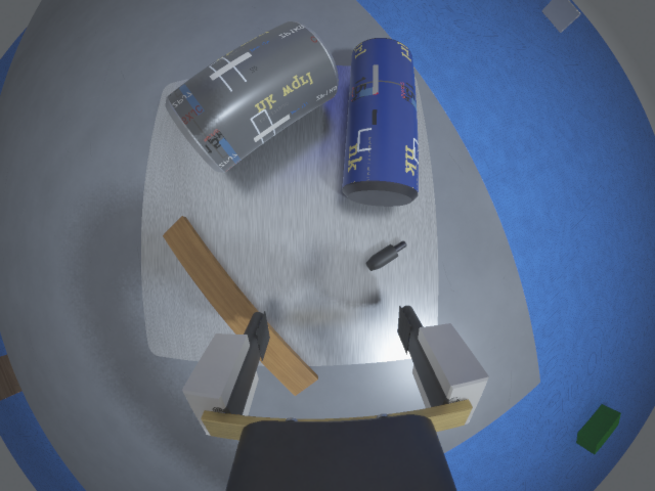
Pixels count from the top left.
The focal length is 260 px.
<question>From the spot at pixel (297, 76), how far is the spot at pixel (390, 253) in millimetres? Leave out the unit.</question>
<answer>140</answer>
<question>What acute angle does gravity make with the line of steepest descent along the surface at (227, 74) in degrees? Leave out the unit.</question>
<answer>86</answer>
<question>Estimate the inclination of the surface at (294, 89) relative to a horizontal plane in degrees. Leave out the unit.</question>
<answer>57</answer>
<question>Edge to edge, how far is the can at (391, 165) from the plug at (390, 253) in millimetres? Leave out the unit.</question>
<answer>27</answer>
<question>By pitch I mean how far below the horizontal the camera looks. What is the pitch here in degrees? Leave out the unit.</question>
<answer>86</answer>
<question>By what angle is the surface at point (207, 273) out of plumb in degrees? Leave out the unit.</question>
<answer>90</answer>
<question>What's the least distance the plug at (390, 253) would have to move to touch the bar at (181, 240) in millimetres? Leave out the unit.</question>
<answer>86</answer>
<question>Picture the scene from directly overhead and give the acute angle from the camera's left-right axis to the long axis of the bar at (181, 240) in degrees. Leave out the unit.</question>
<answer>50</answer>
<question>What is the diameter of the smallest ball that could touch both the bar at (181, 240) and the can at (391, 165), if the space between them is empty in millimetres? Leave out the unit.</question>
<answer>106</answer>
